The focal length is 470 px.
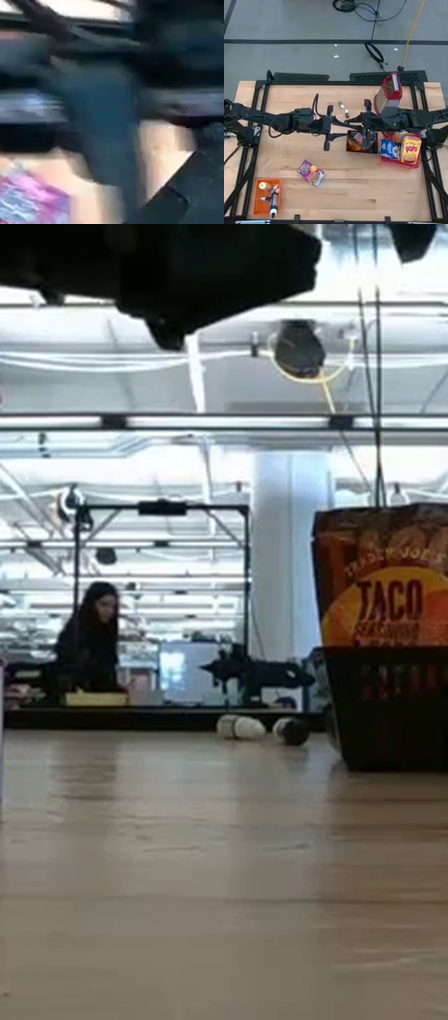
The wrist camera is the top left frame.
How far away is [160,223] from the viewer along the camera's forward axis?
0.065m

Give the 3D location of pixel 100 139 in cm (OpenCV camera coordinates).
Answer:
(-0.3, 0.8, 15.8)

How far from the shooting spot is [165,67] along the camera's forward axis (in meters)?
0.170

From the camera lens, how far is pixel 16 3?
0.566 meters

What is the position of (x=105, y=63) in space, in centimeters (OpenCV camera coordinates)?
(-0.2, -1.8, 17.7)

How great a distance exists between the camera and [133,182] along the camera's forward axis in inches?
5.92

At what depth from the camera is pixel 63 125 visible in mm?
199

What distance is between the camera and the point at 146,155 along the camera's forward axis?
0.155 m

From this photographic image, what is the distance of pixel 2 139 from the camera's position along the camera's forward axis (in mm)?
200

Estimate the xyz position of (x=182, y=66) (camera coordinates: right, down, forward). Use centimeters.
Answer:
(2.6, -1.6, 16.8)

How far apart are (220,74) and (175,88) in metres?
0.017

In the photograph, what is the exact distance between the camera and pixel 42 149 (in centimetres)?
20.7

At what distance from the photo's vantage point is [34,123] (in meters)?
0.195
